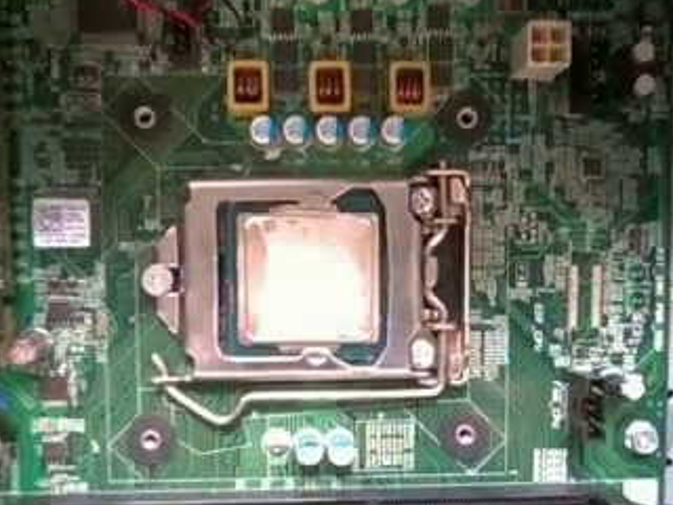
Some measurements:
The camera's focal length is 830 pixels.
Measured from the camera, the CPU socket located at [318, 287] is 19.2 cm away.
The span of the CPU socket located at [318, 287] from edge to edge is 5.1 cm.
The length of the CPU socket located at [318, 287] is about 7.4 cm.
